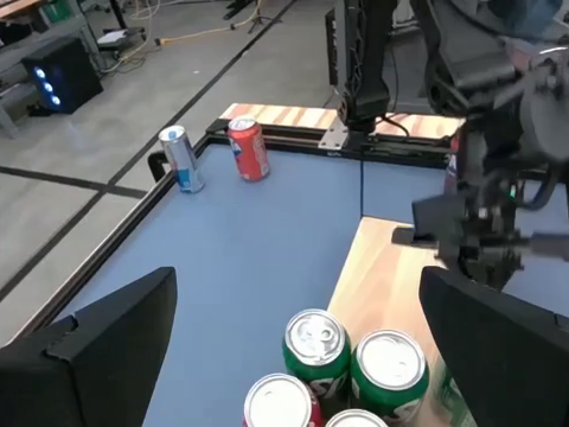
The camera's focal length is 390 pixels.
Q1. Quick one: depth of the spot at pixel (509, 56)?
A1. 37.8 cm

Q2. Quick one: depth of the spot at pixel (211, 139)?
A2. 94.4 cm

Q3. Quick one: depth of the spot at pixel (225, 58)?
A3. 390.6 cm

Q4. Quick one: depth of the spot at pixel (510, 77)?
A4. 37.5 cm

Q5. Quick one: depth of the spot at pixel (504, 307)?
A5. 8.0 cm

Q6. Quick one: depth of the spot at pixel (435, 402)?
A6. 40.7 cm

